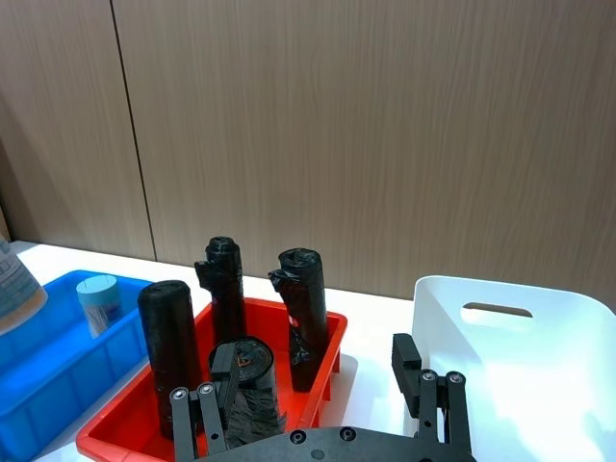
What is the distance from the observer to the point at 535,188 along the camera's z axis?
511mm

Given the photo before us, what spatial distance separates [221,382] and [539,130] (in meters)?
0.514

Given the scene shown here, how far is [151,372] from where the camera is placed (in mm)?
370

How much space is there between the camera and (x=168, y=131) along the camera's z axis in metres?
0.649

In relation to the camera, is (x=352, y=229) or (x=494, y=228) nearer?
(x=494, y=228)

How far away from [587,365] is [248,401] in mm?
382

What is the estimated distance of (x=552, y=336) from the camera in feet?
1.421

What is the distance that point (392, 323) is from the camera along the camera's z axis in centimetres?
56.8

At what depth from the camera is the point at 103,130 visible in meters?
0.684

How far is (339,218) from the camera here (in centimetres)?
61.3

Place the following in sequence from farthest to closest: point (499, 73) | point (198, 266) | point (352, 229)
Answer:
1. point (352, 229)
2. point (499, 73)
3. point (198, 266)

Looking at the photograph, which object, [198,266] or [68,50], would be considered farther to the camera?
[68,50]

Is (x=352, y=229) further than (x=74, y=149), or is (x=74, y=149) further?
(x=74, y=149)

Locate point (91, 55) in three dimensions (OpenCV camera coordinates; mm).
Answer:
(-362, -298, 634)

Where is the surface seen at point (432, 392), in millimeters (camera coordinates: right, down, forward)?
(43, 55, 129)

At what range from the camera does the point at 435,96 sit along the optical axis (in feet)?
1.668

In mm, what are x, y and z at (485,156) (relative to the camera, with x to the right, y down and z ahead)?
(246, -103, 516)

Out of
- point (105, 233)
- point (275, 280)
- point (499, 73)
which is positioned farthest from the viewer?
point (105, 233)

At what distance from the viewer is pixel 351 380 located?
0.457 meters

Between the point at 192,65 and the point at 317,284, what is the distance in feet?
1.383

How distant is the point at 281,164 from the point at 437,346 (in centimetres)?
35.3

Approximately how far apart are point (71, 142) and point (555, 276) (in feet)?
2.810

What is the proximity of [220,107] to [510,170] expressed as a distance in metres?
0.441
